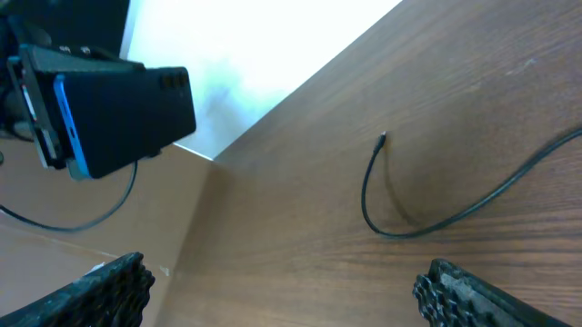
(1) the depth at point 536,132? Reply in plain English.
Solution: About 0.229m.
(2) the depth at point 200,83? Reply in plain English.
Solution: About 0.767m.
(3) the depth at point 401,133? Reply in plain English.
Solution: About 0.351m.
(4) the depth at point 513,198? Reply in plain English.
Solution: About 0.221m.
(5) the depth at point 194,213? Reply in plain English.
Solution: About 1.004m.
